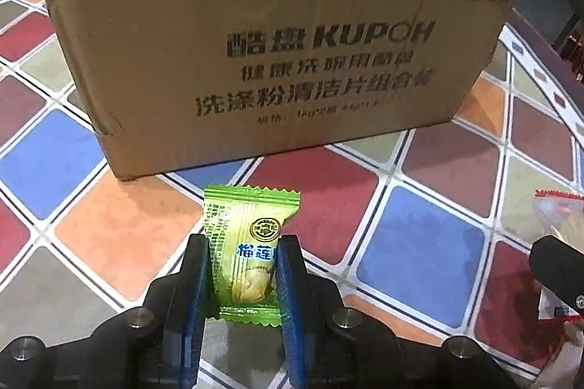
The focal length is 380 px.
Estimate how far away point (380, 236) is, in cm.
19.5
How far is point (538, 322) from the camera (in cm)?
15.5
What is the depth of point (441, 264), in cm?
18.3
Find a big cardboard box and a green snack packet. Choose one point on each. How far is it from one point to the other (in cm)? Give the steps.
Big cardboard box: pixel (238, 2), depth ~ 13.5 cm
Green snack packet: pixel (241, 219), depth ~ 11.7 cm
Offset across the image ~ 7.6 cm
Depth offset = 13.5 - 11.7 = 1.8 cm
Total distance = sqrt(offset across the image**2 + depth offset**2) = sqrt(7.6**2 + 1.8**2) = 7.8 cm
